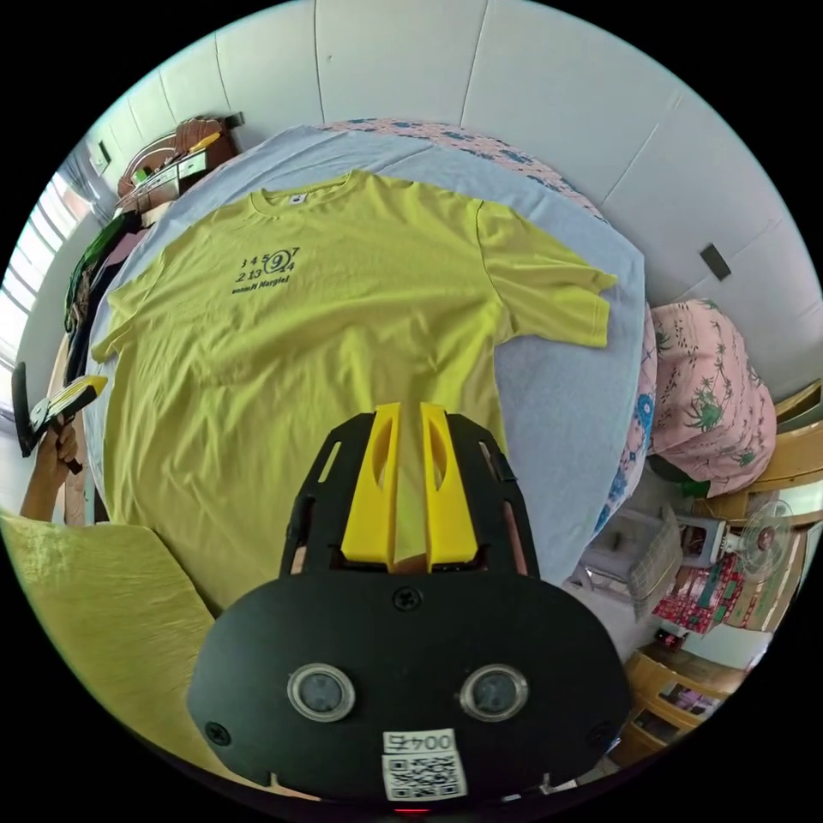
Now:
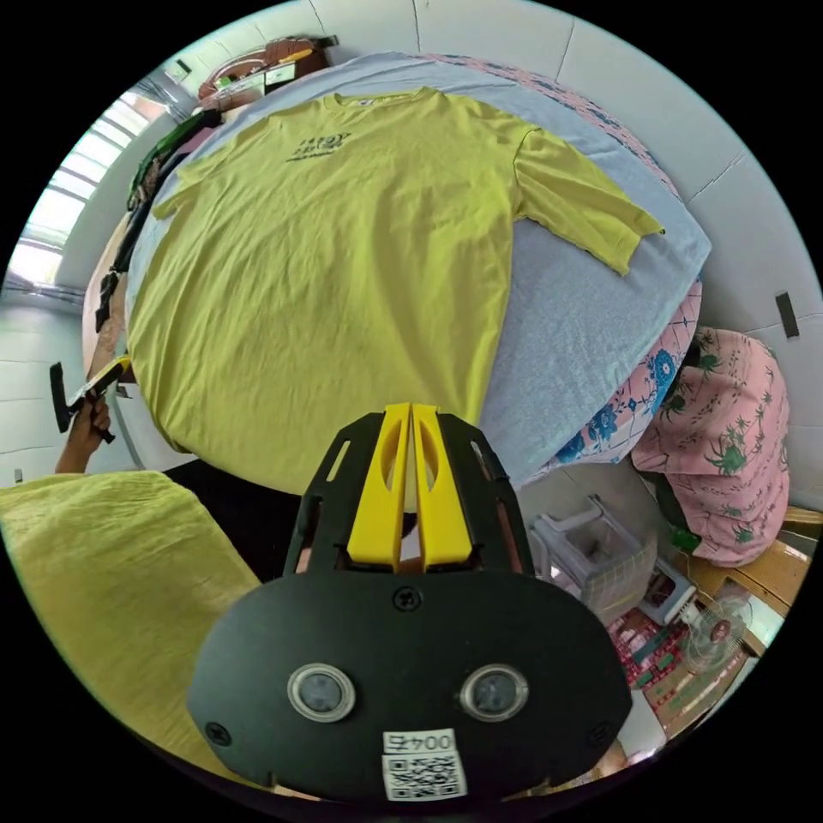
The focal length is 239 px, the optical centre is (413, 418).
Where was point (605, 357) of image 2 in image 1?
[607, 435]
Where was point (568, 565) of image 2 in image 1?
[602, 567]
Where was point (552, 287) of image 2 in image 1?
[554, 395]
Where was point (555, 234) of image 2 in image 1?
[543, 339]
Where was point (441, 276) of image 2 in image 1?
hidden
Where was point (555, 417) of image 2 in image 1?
[586, 505]
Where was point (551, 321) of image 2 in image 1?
[562, 429]
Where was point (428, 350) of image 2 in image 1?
hidden
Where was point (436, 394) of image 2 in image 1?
hidden
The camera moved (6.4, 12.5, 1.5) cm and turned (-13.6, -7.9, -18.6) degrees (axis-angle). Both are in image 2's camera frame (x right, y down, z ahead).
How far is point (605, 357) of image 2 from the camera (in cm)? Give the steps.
In image 1: (607, 435)
Lens distortion: too large to triangulate
Depth by eye ≈ 22.5 cm
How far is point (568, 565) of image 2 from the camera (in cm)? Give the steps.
In image 1: (602, 567)
Lens distortion: too large to triangulate
Depth by eye ≈ 78.8 cm
